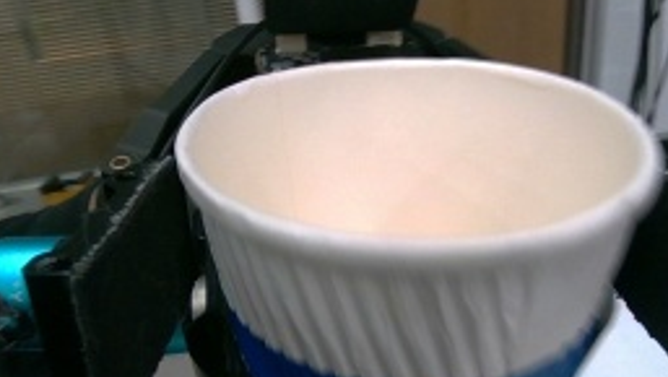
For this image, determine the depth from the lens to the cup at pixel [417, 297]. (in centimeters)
~7.4 centimeters.
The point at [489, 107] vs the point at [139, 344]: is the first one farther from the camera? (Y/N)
Y.
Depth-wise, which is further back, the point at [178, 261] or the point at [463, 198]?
The point at [463, 198].
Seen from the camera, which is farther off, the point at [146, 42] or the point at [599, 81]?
The point at [146, 42].
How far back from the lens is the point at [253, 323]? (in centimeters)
~8.9 centimeters.
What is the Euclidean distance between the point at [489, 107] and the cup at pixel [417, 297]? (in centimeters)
~5.8 centimeters.
